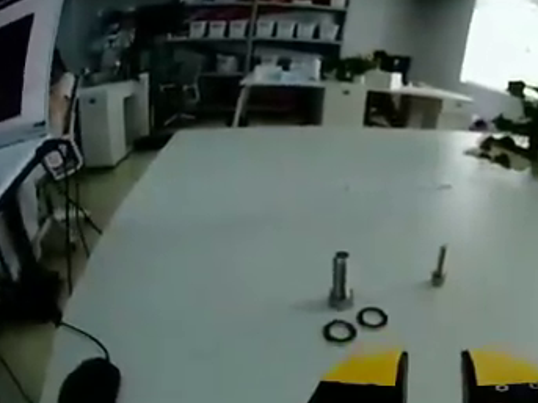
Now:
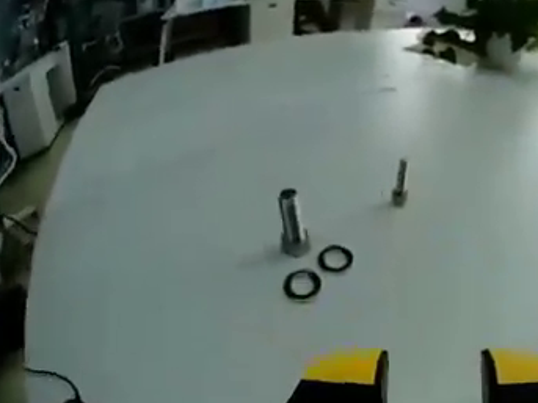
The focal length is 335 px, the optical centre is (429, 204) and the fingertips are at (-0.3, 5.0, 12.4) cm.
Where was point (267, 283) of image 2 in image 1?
[308, 325]
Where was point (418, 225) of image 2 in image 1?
[455, 304]
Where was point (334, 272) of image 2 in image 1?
[370, 327]
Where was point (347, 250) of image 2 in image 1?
[383, 312]
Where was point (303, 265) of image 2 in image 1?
[344, 317]
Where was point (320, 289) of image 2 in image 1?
[355, 338]
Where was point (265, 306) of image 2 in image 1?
[303, 345]
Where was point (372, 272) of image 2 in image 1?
[404, 332]
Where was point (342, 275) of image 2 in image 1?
[377, 331]
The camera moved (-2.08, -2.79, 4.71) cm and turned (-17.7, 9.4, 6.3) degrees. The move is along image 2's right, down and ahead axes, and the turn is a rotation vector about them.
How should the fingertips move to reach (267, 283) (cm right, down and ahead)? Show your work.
Same point in image 1: (308, 325)
Lens distortion: too large to triangulate
Depth by eye ≈ 27.7 cm
Right of the camera ≈ -15.0 cm
Down from the camera ≈ 7.3 cm
Offset = (right, down, depth) - fingertips = (-15.0, 7.3, 27.7) - (-0.3, 5.0, 12.4) = (-14.7, 2.3, 15.3) cm
Between the fingers? no
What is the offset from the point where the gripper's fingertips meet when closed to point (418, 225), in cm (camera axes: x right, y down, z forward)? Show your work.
Same point in image 1: (455, 304)
Lens distortion: too large to triangulate
Depth by eye ≈ 37.2 cm
Right of the camera = (x - centre x) * depth / focal length = (418 - 429) * 37.2 / 335 = -1.2 cm
Down from the camera = (y - centre y) * depth / focal length = (225 - 204) * 37.2 / 335 = 2.3 cm
Offset = (right, down, depth) - fingertips = (-1.2, 2.3, 37.2) - (-0.3, 5.0, 12.4) = (-0.9, -2.7, 24.8) cm
Between the fingers? no
